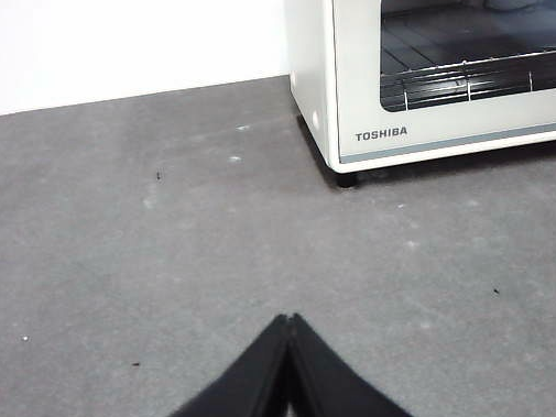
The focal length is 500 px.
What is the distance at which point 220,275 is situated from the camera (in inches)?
13.53

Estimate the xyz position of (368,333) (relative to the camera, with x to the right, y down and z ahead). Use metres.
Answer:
(0.052, 0.072, 0.283)

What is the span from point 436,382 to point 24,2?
0.63m

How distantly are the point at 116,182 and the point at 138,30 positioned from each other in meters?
0.27

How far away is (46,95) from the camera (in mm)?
683

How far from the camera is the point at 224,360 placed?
0.910ft

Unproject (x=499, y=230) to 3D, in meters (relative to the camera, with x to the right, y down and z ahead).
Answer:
(0.159, 0.016, 0.356)

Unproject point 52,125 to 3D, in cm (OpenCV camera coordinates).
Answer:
(-28.0, -10.2, 63.4)

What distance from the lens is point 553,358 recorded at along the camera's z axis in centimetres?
25.6

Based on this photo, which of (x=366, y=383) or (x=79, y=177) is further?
(x=79, y=177)

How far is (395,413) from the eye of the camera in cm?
8.1

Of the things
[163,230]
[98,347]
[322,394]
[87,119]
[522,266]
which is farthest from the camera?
[87,119]

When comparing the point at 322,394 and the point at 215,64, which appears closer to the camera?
the point at 322,394

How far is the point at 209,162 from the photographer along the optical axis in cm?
50.3

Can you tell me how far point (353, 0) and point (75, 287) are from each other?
0.889 feet

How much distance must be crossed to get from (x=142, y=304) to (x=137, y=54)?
0.45m

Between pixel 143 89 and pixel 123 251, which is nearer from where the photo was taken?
pixel 123 251

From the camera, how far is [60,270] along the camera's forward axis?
36.8 cm

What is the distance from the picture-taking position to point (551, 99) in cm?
40.0

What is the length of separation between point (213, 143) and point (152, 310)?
26.2cm

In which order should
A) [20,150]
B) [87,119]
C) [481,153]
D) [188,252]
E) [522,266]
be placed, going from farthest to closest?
[87,119] → [20,150] → [481,153] → [188,252] → [522,266]

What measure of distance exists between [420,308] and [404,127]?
158mm

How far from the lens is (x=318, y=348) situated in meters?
0.11
